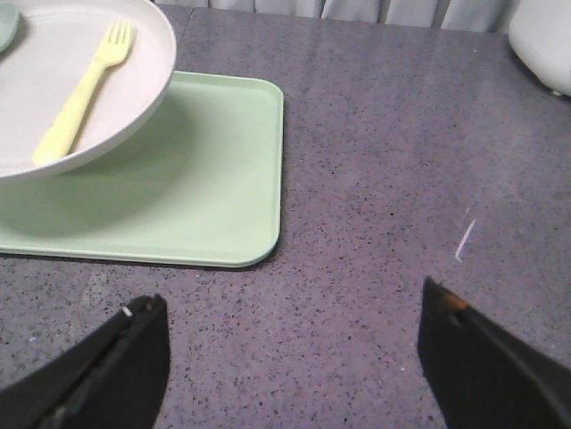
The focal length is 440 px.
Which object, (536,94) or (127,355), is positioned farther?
(536,94)

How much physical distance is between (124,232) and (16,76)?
0.541 feet

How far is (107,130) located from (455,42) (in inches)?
20.93

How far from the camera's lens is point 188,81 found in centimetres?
50.3

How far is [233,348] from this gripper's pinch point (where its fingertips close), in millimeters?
186

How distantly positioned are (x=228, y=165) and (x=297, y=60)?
233 millimetres

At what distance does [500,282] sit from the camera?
34.4cm

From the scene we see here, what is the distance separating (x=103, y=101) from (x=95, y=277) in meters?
0.142

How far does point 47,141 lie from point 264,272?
0.186 m

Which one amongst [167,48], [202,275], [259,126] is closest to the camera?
[202,275]

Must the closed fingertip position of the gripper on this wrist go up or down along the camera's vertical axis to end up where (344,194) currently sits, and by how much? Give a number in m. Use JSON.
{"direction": "up", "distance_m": 0.041}

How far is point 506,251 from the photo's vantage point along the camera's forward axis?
14.46 inches

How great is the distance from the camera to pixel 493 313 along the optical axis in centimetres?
32.4

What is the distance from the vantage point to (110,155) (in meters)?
0.405

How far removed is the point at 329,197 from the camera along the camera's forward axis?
39.6cm

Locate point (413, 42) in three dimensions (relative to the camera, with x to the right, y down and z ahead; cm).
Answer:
(19.0, -23.4, 64.2)

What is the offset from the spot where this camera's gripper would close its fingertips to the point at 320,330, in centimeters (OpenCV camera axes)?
(2.3, 5.4, 18.6)

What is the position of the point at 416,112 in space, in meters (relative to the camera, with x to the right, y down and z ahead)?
(0.154, -0.106, 0.509)

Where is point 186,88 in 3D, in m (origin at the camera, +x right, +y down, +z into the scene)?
(-0.108, -0.131, 0.499)

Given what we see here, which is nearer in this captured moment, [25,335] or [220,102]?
[25,335]

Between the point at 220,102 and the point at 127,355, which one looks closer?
the point at 127,355

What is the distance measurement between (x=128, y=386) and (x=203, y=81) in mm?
453

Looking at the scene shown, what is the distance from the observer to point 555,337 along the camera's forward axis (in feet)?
1.029

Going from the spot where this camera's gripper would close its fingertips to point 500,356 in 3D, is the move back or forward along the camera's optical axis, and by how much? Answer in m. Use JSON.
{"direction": "back", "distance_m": 0.037}

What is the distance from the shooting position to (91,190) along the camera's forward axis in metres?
0.373

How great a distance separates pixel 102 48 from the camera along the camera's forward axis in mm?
381

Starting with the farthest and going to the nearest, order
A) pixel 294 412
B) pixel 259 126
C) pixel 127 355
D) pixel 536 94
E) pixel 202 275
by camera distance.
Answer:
1. pixel 536 94
2. pixel 259 126
3. pixel 202 275
4. pixel 294 412
5. pixel 127 355
